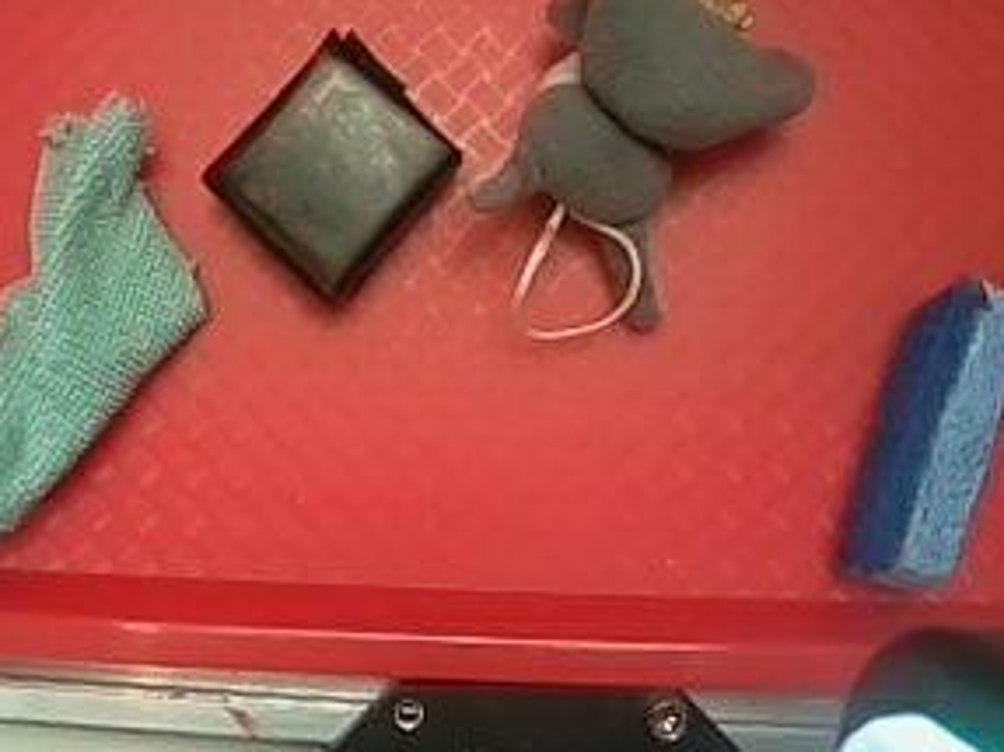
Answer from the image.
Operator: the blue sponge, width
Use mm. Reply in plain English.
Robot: 27 mm wide.
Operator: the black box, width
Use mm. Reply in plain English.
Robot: 47 mm wide.
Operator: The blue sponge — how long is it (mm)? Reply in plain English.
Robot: That's around 73 mm.
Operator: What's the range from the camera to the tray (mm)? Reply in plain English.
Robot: Close to 271 mm.
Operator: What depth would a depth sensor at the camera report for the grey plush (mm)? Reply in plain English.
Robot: The grey plush sits about 245 mm away.
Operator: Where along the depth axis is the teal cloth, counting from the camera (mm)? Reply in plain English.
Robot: The teal cloth sits about 270 mm away.
